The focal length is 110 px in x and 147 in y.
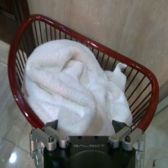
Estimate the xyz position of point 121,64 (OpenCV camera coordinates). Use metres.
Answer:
(0.116, -0.045, 0.359)

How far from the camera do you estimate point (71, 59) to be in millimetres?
332

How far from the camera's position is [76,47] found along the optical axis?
0.331m

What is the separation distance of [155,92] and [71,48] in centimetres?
24.9

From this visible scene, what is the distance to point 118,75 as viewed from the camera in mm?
355

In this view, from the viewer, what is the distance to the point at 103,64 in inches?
15.95

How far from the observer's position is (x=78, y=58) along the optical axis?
1.101 feet

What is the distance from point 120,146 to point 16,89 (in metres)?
0.219

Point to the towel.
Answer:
[71,91]

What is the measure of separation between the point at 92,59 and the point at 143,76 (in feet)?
0.529

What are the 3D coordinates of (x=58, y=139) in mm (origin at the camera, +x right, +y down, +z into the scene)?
(-30, 48, 130)

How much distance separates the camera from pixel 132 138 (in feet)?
0.447

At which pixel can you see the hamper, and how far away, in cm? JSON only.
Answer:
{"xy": [13, 75], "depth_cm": 24.9}

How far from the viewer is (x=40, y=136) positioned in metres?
0.136

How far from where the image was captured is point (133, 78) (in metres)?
0.372
